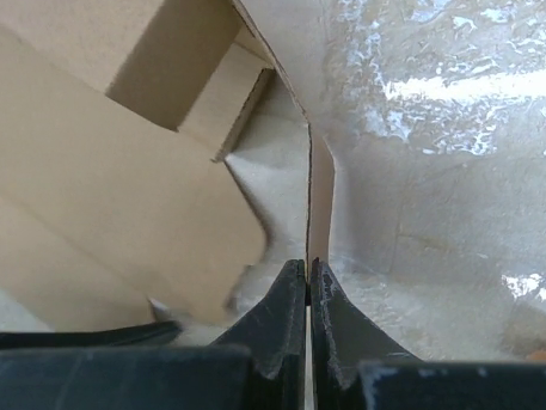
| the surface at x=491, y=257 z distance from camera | 19.2 centimetres |
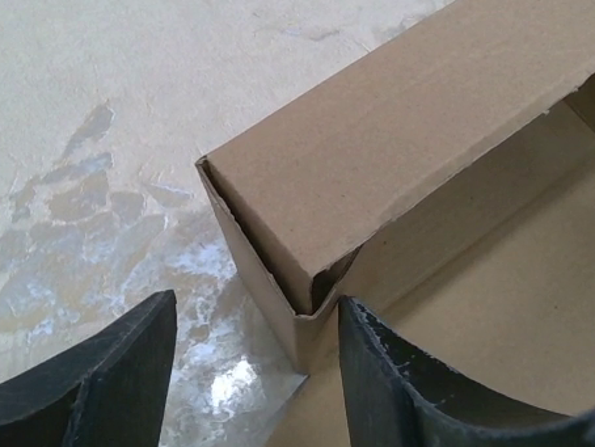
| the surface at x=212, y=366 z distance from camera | 20.0 centimetres |
